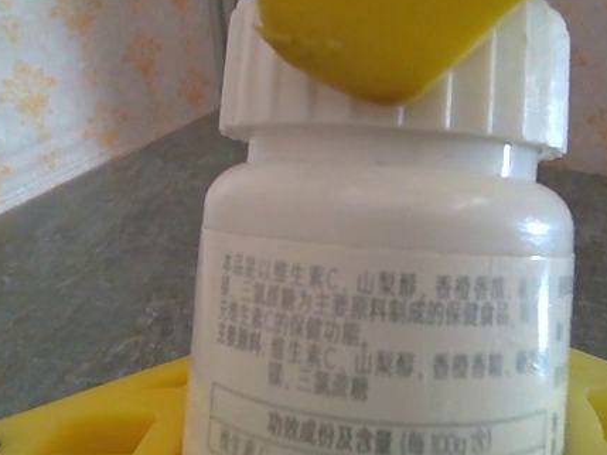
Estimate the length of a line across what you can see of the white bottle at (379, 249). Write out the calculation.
True size ≈ 4.0 cm
Opposite edges: (201, 246), (572, 253)
Size in the image = √((572 − 201)² + (253 − 246)²) = 371 px
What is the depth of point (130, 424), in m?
0.068
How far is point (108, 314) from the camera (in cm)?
37.6
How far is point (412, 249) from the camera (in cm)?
5.0
